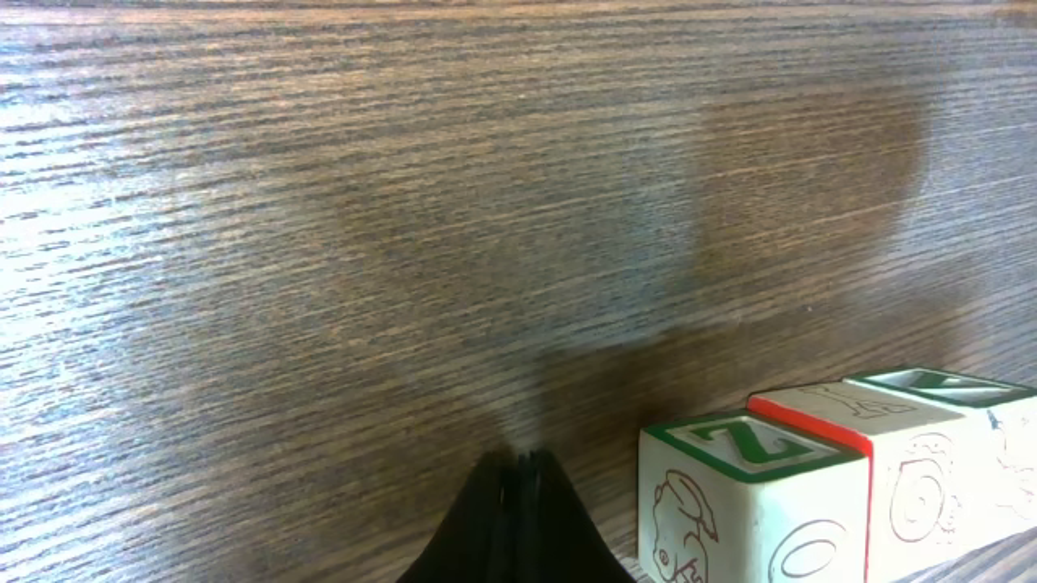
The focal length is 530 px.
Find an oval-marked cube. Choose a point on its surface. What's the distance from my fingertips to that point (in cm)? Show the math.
Where the fingertips would meet: at (515, 479), depth ≈ 9.5 cm
Oval-marked cube: at (751, 486), depth ≈ 8.4 cm
Ahead = object depth - fingertip depth = 8.4 - 9.5 = -1.1 cm
Right of the fingertips ≈ 3.8 cm
Down from the fingertips ≈ -0.3 cm
Total distance = √(ahead² + right² + down²) = √((-1.1)² + 3.8² + (-0.3)²) = 4.0 cm
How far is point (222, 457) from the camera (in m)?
0.082
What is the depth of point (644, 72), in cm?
10.5
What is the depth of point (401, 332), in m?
0.091
